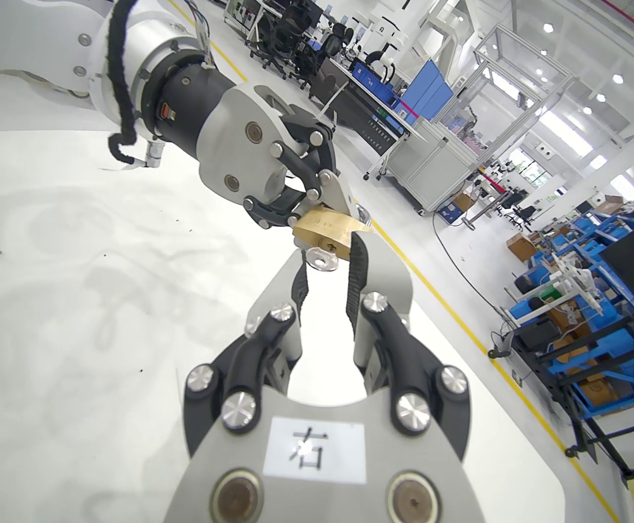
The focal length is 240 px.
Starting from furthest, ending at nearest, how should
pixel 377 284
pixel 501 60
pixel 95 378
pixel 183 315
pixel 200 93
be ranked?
pixel 501 60, pixel 183 315, pixel 95 378, pixel 200 93, pixel 377 284

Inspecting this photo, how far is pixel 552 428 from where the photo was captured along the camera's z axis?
1.721 m

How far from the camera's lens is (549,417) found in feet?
5.886

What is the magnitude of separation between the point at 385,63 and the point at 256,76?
1.940 meters

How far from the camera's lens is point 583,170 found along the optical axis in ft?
15.448

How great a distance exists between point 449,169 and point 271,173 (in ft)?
11.077

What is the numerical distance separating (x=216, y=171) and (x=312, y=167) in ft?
0.215

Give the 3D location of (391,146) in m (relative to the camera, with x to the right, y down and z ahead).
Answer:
(0.832, -1.238, 2.841)

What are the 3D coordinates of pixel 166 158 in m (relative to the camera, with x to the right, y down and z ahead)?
(-0.272, -0.157, 0.391)

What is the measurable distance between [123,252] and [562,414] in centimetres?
334.2

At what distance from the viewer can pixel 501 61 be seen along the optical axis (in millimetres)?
2771

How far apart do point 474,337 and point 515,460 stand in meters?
1.924

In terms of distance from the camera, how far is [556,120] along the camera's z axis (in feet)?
15.516

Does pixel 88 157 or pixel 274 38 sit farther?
pixel 274 38

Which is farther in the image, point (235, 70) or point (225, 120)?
point (235, 70)

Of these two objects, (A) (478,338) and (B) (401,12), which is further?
(B) (401,12)

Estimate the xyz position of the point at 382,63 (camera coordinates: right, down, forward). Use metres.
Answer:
(0.901, -2.824, 3.482)

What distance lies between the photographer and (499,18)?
467.6 centimetres

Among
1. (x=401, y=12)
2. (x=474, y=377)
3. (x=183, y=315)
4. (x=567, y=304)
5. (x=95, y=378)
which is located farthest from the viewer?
(x=401, y=12)

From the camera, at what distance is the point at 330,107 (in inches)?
133.63

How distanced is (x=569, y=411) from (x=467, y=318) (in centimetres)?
107.9

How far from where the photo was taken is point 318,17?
3.826 meters

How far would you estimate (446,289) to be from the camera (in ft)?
7.412
